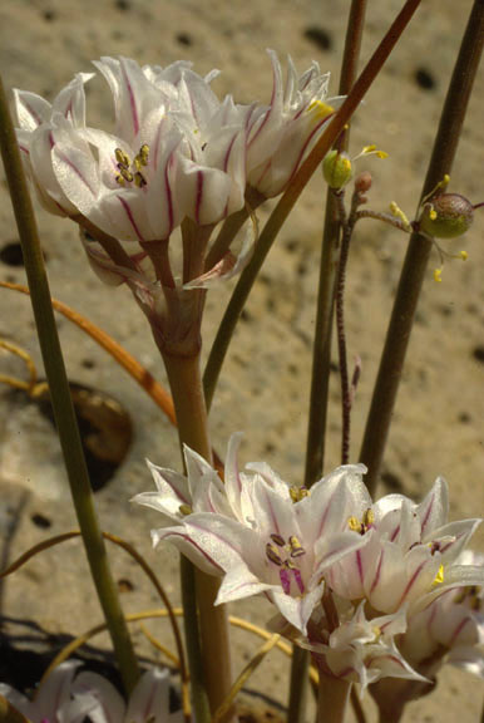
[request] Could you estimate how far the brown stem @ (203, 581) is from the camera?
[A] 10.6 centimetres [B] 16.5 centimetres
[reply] B
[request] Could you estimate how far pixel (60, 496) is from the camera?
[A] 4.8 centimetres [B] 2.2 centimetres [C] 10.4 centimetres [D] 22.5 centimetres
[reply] D
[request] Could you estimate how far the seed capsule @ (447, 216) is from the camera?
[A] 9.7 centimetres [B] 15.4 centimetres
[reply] B
